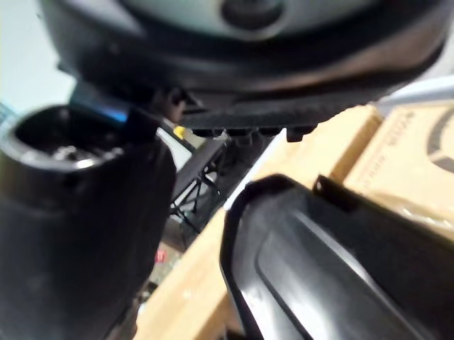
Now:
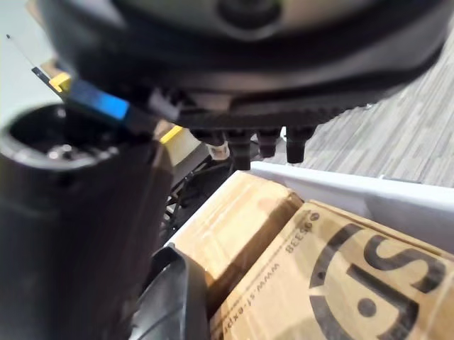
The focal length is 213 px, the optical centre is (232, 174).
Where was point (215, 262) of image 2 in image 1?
[333, 161]
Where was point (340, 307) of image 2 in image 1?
out of view
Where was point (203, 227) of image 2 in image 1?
[298, 145]
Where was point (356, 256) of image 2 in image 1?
out of view
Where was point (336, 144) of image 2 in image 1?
hidden
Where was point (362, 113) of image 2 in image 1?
hidden
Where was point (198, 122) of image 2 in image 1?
on the gripper
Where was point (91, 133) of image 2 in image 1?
on the gripper
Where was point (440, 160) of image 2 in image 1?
out of view
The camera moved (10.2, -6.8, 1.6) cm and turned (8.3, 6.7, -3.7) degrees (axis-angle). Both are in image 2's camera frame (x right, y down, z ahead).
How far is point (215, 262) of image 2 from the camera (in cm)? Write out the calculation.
Match in image 1: (333, 161)
Lens distortion: small
With the camera's turn undone = (333, 161) rotated by (-8.3, -6.7, 3.7) degrees = (304, 197)
Parallax in x = 304 - 215 = 89 px
Pixels from centre = 304 - 232 = 72 px
Depth = (focal length × move right - pixels from centre × move ahead) / parallax = (213 × 10.2 - 72 × 1.6) / 89 = (2172.6 - 115.2) / 89 = 2057.4 / 89 = 23.1 cm
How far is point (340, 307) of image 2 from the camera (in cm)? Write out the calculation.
Match in image 1: out of view, so can't triangulate
Depth by eye ≈ 12.7 cm
